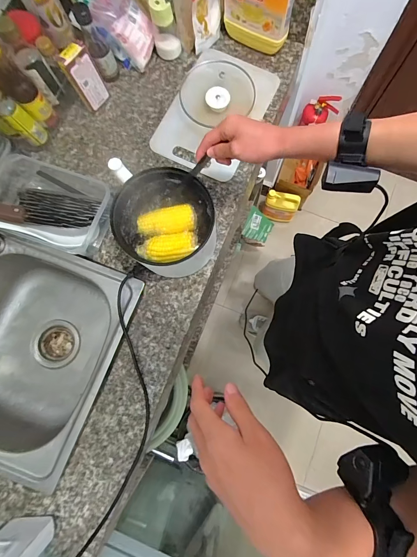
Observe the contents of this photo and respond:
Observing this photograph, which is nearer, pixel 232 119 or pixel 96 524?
pixel 232 119

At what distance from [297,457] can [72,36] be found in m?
1.687

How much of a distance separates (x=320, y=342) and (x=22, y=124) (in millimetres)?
667

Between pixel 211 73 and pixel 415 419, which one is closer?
pixel 415 419

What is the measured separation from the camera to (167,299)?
23.37 inches

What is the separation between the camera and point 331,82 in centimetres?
112.7

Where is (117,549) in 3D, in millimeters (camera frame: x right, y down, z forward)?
(-181, 555, 629)

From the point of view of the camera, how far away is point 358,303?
285mm

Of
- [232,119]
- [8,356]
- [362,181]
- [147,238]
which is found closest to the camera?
[362,181]

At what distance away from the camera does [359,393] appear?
281 millimetres

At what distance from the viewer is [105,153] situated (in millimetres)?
656

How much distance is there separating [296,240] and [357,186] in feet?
0.612

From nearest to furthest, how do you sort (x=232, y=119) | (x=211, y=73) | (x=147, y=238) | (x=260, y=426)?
(x=260, y=426) < (x=232, y=119) < (x=147, y=238) < (x=211, y=73)

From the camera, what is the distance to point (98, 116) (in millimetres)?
669

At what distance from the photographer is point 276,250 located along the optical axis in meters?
1.399

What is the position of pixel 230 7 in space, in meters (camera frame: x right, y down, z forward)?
(0.050, -0.577, 0.608)

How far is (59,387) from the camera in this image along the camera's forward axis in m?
0.718

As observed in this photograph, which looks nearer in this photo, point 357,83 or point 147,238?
point 147,238

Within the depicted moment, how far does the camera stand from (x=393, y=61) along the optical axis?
0.948 m

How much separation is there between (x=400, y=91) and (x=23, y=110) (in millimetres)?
1239

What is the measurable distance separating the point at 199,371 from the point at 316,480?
68.3 cm

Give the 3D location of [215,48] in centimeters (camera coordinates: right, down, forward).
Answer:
(2.1, -54.7, 68.6)

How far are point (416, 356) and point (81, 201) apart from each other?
0.603 metres
